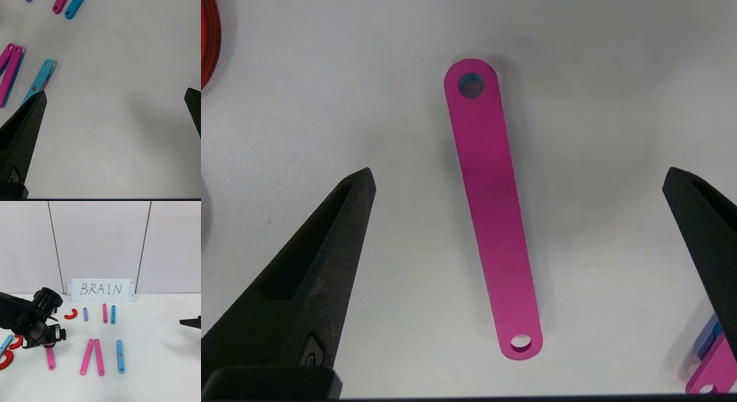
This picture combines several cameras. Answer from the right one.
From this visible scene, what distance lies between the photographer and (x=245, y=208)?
0.528 feet

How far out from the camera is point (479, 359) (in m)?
0.183

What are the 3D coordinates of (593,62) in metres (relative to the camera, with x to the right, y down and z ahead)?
(0.050, -0.055, 0.144)

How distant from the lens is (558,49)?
0.143 m

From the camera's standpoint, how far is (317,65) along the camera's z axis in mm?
145

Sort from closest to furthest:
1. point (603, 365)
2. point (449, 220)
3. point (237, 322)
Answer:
point (237, 322) < point (449, 220) < point (603, 365)

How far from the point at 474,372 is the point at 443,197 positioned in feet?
0.298

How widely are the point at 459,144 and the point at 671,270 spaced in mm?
116

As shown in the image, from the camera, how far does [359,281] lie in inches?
6.72

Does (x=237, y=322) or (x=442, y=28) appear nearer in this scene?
(x=237, y=322)

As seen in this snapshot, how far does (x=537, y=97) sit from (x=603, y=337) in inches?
4.71

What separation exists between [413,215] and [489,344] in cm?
7.3

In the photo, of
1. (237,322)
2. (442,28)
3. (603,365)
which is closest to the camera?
(237,322)

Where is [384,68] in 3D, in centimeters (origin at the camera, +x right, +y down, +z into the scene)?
(-3.2, -5.1, 14.5)

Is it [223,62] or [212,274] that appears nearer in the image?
[223,62]

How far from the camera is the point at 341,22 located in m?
0.141

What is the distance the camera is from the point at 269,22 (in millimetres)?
141

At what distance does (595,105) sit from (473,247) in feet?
0.260

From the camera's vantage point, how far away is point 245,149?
0.154m

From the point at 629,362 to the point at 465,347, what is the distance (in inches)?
3.30

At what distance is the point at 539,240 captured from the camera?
0.542ft

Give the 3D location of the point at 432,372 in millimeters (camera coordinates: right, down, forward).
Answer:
(-17, 84, 185)

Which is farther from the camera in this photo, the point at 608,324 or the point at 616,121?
the point at 608,324
